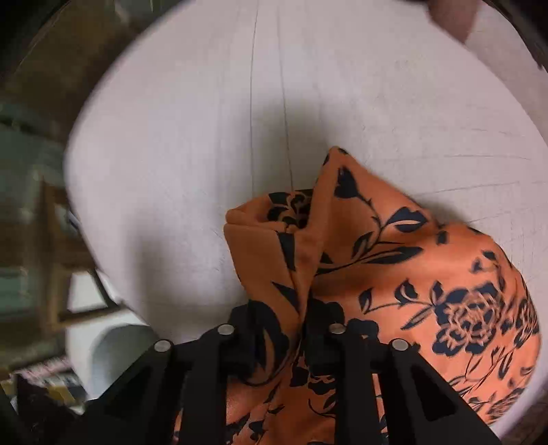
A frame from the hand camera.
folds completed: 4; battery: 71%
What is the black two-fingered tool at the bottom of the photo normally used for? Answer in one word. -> Gripping
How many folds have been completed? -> 4 folds have been completed.
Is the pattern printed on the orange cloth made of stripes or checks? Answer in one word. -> Neither
Which is closer to where the photo was taken from, the spot at pixel (127, 173) or the spot at pixel (424, 117)? -> I'd say the spot at pixel (424, 117).
Say the depth of the spot at pixel (306, 149). Measure in centimetres. -> Roughly 16.7 cm from the viewpoint.
I'm checking: the spot at pixel (203, 388) further than 9 cm from the camera? -> No.
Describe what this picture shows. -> A black gripper is at an orange cloth with a dark floral print, which lies on a pale tabletop.
Find which of the spot at pixel (319, 108) and the spot at pixel (128, 303) lies farther from the camera. -> The spot at pixel (128, 303) is further.
